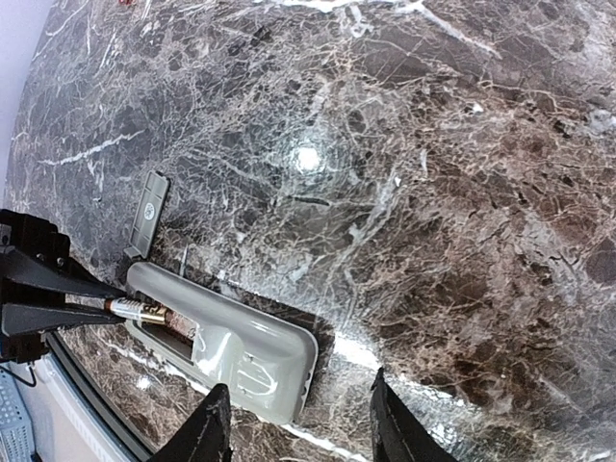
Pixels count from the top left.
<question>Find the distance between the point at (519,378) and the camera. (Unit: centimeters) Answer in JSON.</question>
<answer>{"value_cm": 10.2}</answer>
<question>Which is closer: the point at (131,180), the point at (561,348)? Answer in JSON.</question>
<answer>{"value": "point at (561,348)"}</answer>
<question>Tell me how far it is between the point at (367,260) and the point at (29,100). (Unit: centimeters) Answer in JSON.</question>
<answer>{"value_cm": 61.7}</answer>
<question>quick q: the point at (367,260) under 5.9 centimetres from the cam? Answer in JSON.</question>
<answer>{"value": false}</answer>
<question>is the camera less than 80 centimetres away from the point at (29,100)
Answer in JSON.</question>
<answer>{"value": true}</answer>
